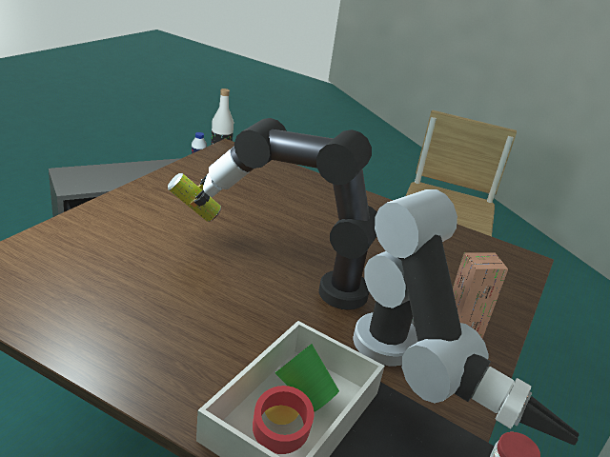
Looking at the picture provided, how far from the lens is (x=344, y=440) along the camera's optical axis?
106.9 cm

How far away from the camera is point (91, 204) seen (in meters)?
1.646

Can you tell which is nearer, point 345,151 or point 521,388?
point 521,388

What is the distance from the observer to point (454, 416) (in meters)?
1.149

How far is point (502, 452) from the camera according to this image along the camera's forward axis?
0.897 m

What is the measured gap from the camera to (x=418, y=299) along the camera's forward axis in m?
1.090

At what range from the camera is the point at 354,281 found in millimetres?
1379

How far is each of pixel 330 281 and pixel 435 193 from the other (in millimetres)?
386

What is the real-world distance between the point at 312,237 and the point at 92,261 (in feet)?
1.848

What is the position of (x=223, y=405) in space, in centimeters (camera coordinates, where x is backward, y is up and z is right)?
(-105.0, -30.8, -14.1)

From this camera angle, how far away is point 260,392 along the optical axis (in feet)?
3.734

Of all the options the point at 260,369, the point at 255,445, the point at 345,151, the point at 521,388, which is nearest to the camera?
the point at 255,445

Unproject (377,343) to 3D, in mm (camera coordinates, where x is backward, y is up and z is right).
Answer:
(-1252, -242, 154)

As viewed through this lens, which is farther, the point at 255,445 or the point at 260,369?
the point at 260,369

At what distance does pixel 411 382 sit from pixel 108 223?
2.971 ft

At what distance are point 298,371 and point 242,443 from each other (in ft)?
0.553

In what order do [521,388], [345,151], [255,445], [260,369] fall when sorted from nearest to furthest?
[255,445]
[521,388]
[260,369]
[345,151]

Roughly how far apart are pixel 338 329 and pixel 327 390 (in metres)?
0.260

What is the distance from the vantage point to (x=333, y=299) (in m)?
1.382

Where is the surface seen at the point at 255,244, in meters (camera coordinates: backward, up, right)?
(-1.582, -0.042, -0.128)

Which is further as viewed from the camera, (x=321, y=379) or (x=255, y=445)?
(x=321, y=379)

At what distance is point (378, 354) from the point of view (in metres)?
1.234

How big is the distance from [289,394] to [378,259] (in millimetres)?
320
